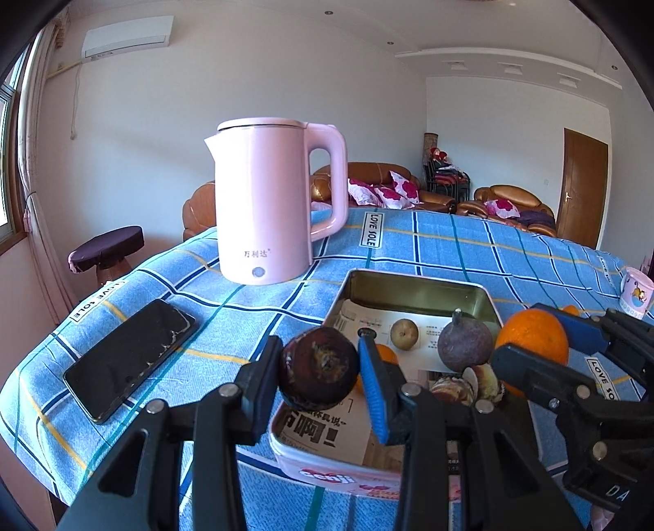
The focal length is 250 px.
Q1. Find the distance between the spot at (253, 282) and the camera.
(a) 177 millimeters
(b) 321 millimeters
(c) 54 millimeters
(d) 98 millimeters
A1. (b)

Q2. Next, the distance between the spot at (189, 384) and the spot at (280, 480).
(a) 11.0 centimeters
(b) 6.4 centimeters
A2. (a)

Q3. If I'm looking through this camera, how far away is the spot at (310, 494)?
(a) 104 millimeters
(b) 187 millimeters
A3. (a)

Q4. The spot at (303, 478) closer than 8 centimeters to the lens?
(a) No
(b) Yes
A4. (a)

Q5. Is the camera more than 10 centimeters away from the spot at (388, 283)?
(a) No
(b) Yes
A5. (b)

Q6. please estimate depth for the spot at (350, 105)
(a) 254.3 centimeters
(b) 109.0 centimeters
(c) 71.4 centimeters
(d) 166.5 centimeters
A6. (a)

